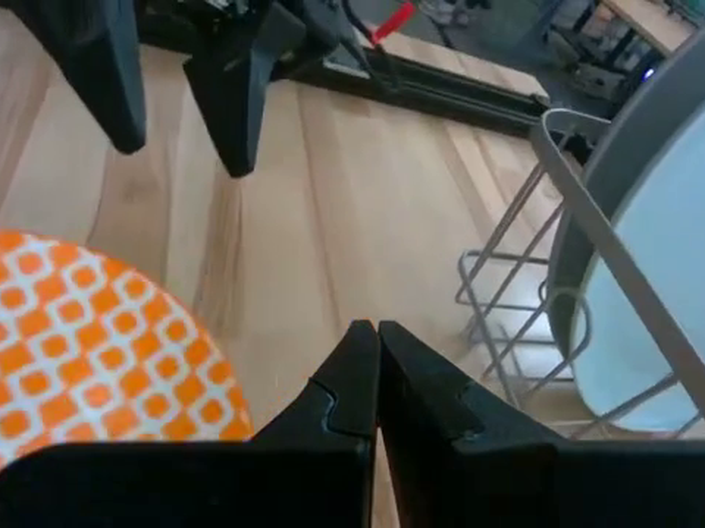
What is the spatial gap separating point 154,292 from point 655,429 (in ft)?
1.00

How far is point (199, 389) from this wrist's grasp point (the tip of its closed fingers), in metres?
0.12

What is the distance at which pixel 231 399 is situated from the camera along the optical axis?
0.658 feet

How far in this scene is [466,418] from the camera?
6.4 cm

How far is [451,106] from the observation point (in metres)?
0.51

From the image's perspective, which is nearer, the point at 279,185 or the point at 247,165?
the point at 247,165

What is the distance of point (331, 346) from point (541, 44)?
157.20 inches

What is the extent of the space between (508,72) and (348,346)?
27.23 inches

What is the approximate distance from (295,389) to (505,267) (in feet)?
0.69

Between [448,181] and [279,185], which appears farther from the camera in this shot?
[448,181]

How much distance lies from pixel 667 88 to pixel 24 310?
0.934 ft

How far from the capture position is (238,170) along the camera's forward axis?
0.20 metres

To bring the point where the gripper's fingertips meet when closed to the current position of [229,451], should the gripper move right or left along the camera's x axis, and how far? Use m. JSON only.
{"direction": "left", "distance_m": 0.018}

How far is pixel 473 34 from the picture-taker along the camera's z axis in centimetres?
323.1

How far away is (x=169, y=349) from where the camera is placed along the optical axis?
0.21m

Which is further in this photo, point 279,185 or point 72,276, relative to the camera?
point 279,185

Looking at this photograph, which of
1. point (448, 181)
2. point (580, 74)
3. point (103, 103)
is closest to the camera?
point (103, 103)

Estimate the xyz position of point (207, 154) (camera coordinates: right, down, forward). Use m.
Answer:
(-0.104, -0.078, 0.342)

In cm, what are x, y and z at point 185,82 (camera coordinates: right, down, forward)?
(-13.7, -14.8, 39.0)

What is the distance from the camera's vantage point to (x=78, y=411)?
18.4 cm

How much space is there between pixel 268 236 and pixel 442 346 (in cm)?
13.2

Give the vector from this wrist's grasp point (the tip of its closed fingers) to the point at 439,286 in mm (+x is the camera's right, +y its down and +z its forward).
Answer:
(52, -2, 231)

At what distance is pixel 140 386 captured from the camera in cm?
19.6

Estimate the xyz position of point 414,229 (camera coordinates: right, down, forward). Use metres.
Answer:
(0.048, -0.027, 0.372)

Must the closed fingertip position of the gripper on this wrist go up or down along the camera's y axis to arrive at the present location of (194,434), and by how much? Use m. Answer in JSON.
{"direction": "down", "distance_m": 0.050}

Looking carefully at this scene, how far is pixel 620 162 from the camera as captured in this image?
210 mm

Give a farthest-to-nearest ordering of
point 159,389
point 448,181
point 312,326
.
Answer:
point 448,181, point 312,326, point 159,389
